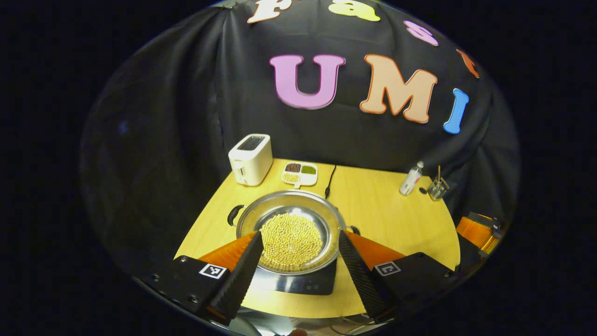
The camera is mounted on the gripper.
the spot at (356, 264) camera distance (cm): 8.1
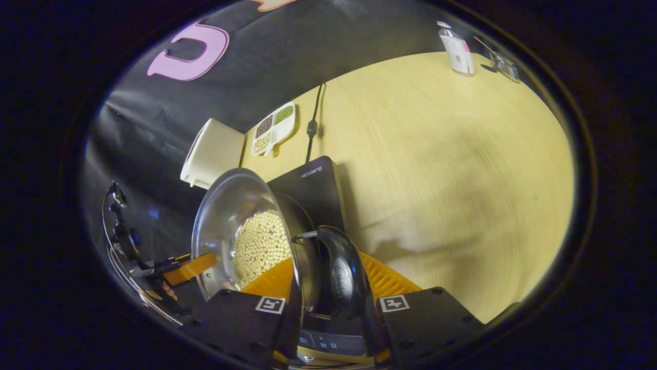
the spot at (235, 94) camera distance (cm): 35.7
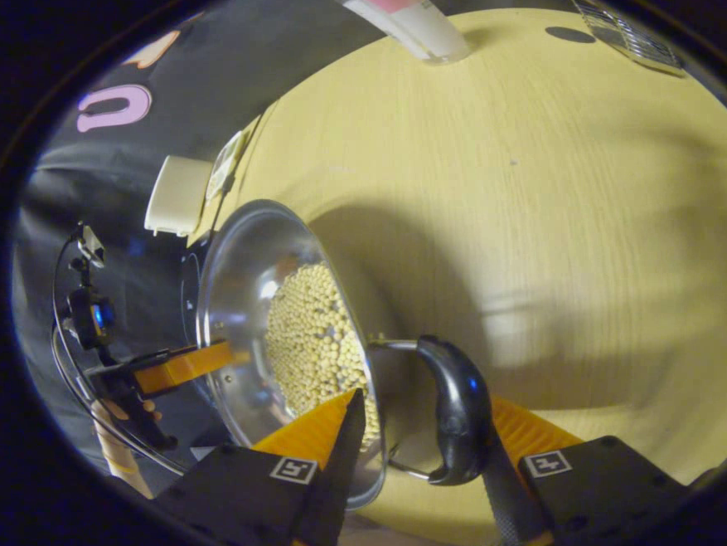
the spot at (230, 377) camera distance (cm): 26.3
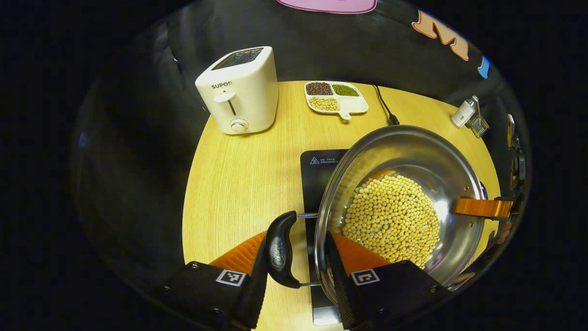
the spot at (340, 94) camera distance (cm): 36.3
